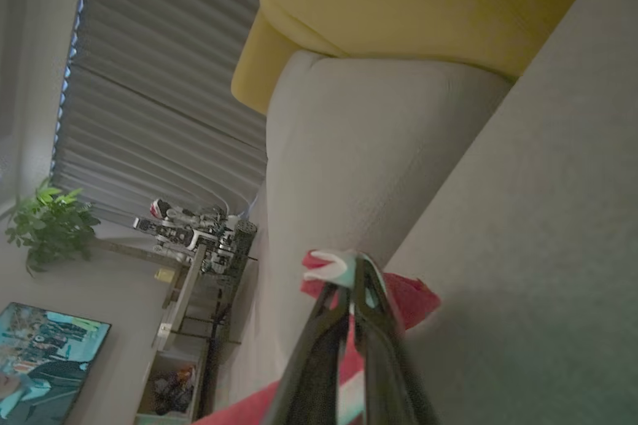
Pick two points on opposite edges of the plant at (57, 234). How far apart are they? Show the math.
Real span ≈ 66.7 cm
Endpoints: (32, 197), (73, 259)
Span in pixels = √((73 − 32)² + (259 − 197)²) = 74 px
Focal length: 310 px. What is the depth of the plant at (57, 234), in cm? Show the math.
Distance from the camera = focal length × real span ÷ span in pixels = 310 × 66.7 ÷ 74 = 279.4 cm
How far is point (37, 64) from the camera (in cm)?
257.1
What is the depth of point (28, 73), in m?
2.584
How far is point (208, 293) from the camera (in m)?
3.086
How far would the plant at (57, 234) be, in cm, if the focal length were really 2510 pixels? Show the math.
Distance from the camera = focal length × real span ÷ span in pixels = 2510 × 66.7 ÷ 74 = 2262.4 cm
